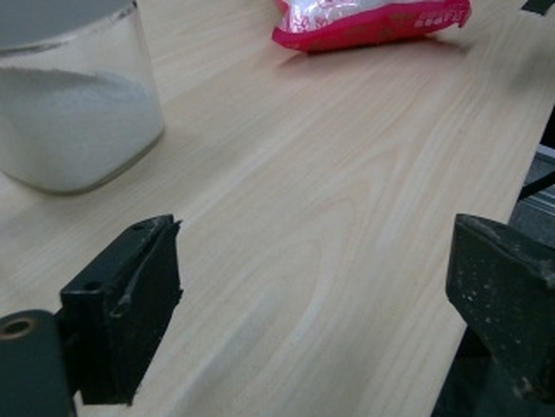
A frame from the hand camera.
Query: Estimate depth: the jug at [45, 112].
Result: 140 millimetres
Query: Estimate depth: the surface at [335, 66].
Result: 262 millimetres
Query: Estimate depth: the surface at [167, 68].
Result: 248 millimetres
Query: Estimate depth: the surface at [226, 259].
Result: 148 millimetres
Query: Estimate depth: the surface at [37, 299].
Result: 133 millimetres
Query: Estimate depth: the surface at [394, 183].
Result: 184 millimetres
